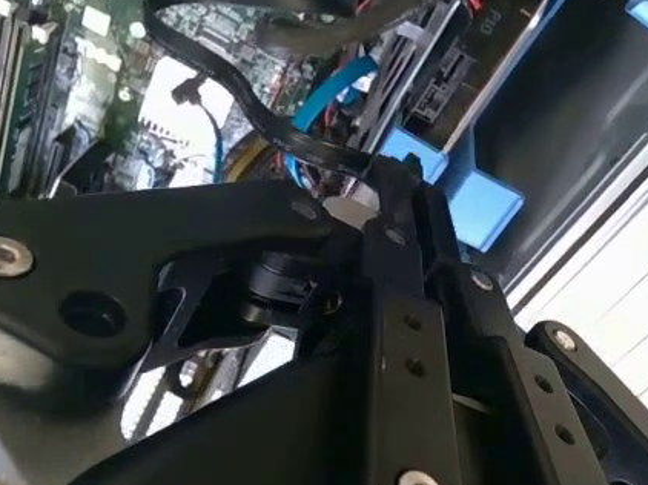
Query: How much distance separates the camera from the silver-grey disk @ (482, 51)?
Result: 17.7 cm
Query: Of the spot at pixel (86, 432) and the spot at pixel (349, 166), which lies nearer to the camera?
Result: the spot at pixel (86, 432)
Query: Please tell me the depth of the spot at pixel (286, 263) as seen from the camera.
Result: 10.7 cm
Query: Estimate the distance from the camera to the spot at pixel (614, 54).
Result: 21.9 cm
